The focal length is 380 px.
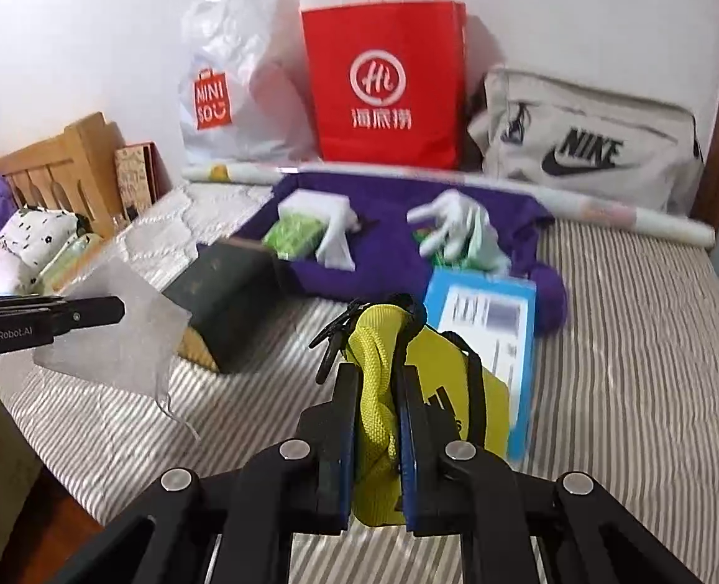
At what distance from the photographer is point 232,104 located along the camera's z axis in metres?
0.530

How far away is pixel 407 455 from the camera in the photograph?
8.0 centimetres

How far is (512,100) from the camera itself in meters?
0.459

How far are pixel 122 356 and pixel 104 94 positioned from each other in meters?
0.993

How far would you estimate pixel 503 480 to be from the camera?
67 mm

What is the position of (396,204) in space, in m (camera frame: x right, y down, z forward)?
(0.049, -0.116, 0.501)

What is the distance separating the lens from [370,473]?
0.097m

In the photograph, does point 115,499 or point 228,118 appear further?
point 228,118

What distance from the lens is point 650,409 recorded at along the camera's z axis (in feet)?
0.814

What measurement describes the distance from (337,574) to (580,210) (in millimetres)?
484

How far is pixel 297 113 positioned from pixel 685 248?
2.111ft

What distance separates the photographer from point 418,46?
0.446 m

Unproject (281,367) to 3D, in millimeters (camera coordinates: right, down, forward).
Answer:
(-69, 67, 331)

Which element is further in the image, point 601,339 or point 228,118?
point 228,118

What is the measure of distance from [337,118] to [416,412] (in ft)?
1.854

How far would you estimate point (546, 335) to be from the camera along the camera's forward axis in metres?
0.326

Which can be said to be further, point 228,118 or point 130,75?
point 130,75

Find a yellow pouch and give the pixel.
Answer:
[432, 396]
